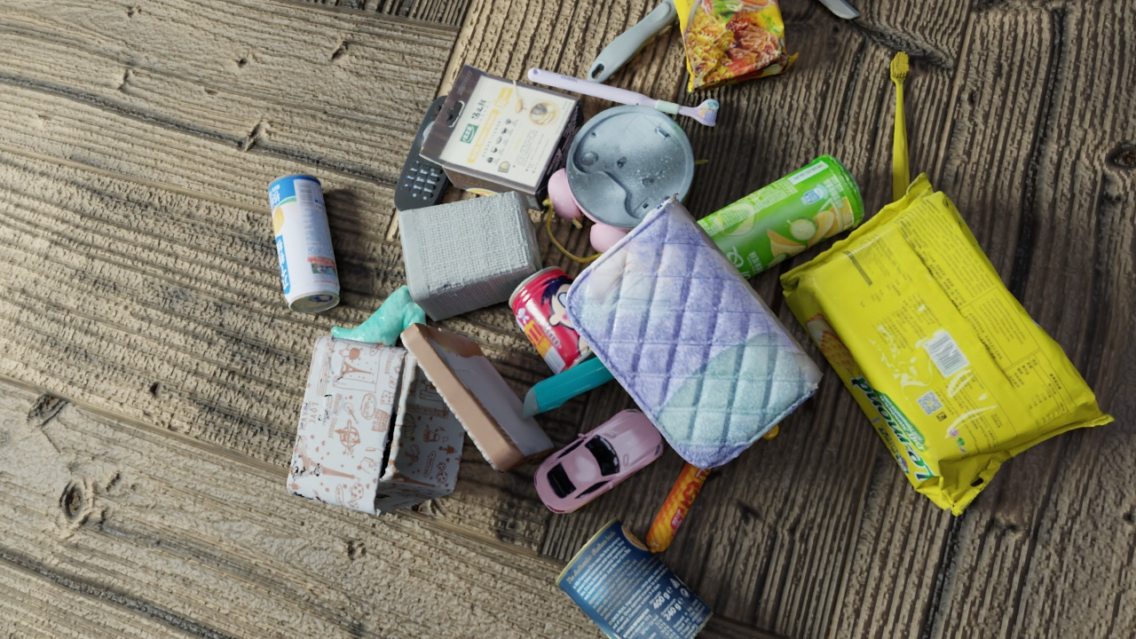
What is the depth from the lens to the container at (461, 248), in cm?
76.7
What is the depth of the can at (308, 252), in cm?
82.4
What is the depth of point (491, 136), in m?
0.78
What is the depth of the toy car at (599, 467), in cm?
72.2
